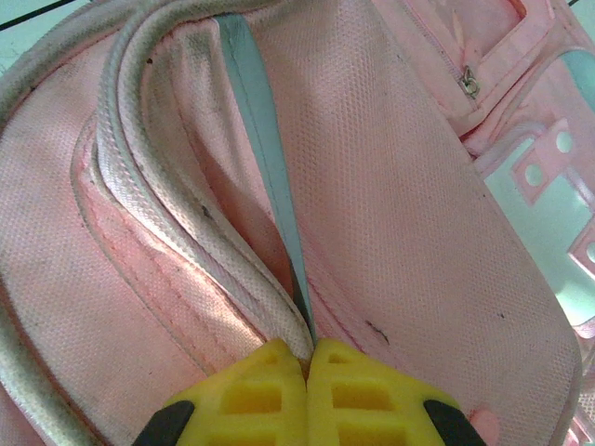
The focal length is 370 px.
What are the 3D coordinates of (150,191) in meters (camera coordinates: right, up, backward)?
(-0.033, 0.008, -0.083)

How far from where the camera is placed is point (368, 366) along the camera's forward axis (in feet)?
0.247

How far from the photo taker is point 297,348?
0.272 ft

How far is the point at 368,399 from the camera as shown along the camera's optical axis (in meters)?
0.071

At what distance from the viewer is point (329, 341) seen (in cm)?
8.9

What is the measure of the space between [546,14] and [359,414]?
26.9cm

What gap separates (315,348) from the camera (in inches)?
3.33

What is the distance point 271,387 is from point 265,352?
0.012 meters

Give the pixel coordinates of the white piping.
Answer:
(186, 223)

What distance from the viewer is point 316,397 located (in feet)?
0.212

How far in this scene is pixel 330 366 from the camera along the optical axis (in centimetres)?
7.6

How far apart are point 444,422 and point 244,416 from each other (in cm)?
3.2

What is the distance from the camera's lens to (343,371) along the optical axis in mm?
74

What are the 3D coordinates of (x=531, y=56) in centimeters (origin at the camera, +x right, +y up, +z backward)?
(14.2, 10.3, -22.0)
